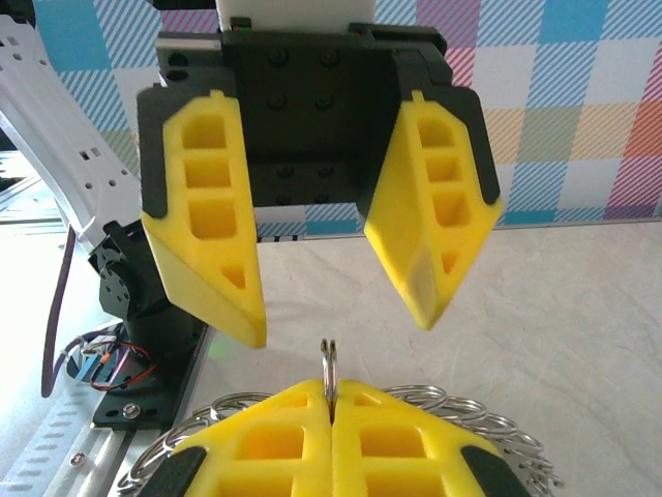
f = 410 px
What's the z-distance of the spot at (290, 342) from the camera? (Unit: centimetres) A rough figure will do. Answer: 43 centimetres.
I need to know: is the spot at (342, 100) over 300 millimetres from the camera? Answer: No.
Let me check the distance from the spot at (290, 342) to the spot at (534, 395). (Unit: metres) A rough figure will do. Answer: 0.24 metres.
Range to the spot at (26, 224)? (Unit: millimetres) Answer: 735 millimetres.
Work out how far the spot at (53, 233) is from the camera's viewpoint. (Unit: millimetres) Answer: 694 millimetres.
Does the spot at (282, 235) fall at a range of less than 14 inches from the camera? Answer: No.
